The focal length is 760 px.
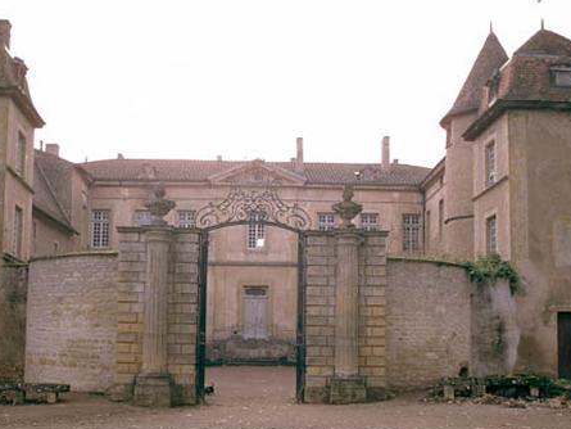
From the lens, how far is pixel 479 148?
75.5 ft

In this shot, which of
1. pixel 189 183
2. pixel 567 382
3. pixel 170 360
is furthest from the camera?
pixel 189 183

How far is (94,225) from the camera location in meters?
37.0

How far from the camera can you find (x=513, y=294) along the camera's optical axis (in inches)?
756

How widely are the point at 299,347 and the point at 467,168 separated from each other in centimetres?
1314

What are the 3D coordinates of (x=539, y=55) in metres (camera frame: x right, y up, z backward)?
(6.96, 4.33, -21.27)

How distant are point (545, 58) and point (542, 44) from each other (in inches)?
34.4

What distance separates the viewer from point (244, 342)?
107ft

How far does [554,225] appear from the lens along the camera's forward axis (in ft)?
65.2

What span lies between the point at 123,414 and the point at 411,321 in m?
7.06

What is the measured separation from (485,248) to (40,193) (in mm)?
17410

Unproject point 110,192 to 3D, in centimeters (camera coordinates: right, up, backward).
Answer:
(-858, 110, -3714)

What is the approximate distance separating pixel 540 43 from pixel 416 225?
650 inches

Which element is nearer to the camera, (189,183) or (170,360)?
(170,360)

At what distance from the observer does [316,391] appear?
51.9ft

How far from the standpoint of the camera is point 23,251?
23059mm

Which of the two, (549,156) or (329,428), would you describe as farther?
(549,156)

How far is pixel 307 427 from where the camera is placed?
12.3 metres

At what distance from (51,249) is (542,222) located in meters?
18.6

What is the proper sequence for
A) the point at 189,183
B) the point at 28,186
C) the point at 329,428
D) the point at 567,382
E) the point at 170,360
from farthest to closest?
the point at 189,183
the point at 28,186
the point at 567,382
the point at 170,360
the point at 329,428

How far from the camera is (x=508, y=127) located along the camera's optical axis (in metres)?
20.3

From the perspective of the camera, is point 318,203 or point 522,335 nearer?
point 522,335

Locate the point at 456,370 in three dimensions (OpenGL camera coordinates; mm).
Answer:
(3999, -3663, -17805)
